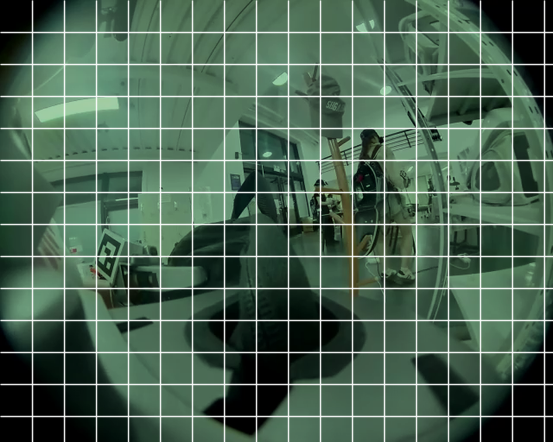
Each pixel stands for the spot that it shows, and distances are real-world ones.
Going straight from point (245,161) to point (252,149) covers 0.69 metres.
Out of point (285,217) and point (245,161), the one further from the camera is point (285,217).
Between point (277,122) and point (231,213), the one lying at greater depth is point (277,122).
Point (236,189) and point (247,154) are 1.53 metres apart.
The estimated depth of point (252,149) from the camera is 4.16 metres.
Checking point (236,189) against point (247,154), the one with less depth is point (236,189).
